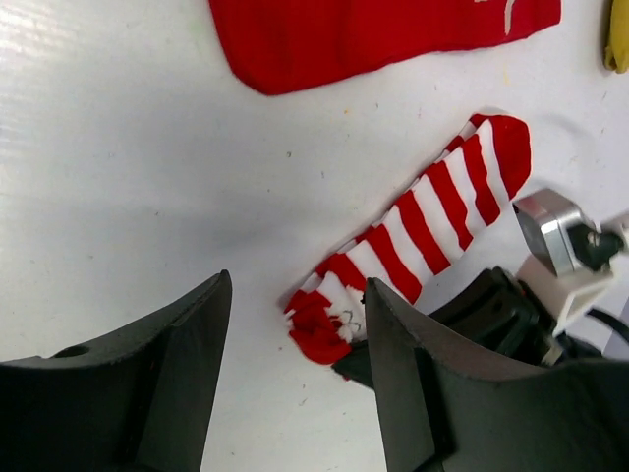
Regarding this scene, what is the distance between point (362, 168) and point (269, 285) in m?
0.093

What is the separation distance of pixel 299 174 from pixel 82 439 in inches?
6.98

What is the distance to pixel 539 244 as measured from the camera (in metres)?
0.225

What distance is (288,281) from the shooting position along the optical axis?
24.1cm

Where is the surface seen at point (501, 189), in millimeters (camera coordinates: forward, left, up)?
(296, -146, 38)

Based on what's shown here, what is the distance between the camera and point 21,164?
0.155 m

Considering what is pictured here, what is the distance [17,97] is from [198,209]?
8.5cm

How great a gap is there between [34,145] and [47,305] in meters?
0.073

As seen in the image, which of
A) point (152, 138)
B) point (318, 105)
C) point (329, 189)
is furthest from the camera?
point (329, 189)

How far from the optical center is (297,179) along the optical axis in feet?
0.726

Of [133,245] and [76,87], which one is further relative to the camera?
[133,245]

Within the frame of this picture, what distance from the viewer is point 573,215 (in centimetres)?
20.5

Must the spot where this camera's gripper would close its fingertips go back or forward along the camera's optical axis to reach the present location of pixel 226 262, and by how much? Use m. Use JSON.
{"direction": "forward", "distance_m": 0.066}

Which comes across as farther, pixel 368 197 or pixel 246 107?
pixel 368 197

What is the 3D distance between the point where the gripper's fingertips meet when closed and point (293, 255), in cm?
8.8

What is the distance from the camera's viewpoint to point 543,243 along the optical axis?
21.6cm

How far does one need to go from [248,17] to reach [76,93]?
80mm

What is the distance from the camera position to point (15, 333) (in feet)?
0.569

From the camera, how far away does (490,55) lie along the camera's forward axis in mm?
266

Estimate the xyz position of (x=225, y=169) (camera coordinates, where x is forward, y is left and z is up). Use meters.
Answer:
(0.198, 0.045, 0.036)

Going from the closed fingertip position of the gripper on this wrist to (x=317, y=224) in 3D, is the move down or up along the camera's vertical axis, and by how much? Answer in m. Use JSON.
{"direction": "up", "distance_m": 0.026}

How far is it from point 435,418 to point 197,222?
162 mm

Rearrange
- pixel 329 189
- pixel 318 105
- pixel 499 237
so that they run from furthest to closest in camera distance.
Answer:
pixel 499 237 > pixel 329 189 > pixel 318 105

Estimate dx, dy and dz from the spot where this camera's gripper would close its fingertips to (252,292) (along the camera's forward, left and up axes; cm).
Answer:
(8.1, 3.1, -1.5)

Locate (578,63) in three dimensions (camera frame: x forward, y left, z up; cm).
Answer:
(31.9, -22.3, 14.7)

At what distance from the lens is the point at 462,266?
329 mm

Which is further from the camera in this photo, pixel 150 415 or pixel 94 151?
pixel 94 151
